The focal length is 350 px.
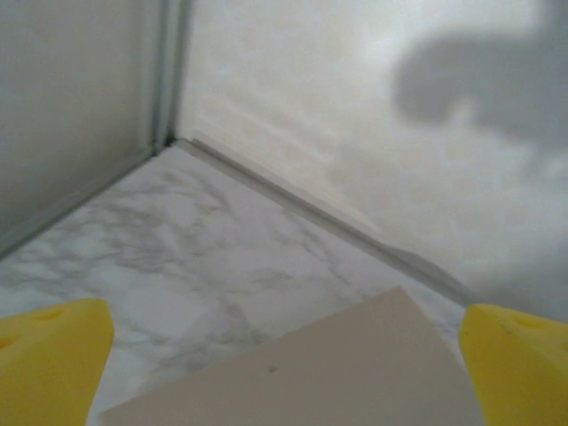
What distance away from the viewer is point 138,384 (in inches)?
10.35

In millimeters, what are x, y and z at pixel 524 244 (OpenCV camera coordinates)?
(266, 36, 378)

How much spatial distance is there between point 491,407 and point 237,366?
0.800 ft

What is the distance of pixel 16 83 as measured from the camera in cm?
27.7

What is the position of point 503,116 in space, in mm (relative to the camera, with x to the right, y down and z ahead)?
(202, -87, 315)

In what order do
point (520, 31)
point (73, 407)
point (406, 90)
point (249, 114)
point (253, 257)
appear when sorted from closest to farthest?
point (73, 407)
point (520, 31)
point (406, 90)
point (253, 257)
point (249, 114)

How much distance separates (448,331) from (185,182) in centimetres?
35.4

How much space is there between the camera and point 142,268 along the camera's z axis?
330mm

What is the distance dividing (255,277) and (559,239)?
0.320 meters

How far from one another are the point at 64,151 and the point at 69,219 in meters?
0.075

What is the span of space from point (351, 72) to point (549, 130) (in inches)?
7.39

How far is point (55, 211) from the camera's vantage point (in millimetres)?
344

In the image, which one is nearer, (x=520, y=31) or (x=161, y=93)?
(x=520, y=31)

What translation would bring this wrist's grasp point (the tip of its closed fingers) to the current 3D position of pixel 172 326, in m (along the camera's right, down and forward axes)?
(-0.097, 0.070, 0.206)

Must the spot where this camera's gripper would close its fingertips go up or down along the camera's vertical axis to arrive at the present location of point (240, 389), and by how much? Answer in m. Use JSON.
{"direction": "down", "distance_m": 0.114}

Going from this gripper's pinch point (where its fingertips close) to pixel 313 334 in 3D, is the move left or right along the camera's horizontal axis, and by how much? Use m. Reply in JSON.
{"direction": "right", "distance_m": 0.028}

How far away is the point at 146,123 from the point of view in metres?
0.456

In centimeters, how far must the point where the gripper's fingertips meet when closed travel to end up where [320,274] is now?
30.1

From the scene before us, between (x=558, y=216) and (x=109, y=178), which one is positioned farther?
(x=109, y=178)

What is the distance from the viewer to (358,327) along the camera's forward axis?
347 millimetres

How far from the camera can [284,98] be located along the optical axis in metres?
0.399

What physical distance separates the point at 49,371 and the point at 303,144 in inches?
14.87

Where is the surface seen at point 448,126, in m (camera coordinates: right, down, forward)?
(0.163, -0.084, 0.340)

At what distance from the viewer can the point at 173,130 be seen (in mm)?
489

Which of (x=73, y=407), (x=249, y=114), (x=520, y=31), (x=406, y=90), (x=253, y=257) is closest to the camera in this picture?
(x=73, y=407)

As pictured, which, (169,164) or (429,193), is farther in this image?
(169,164)

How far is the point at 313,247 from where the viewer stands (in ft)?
1.366
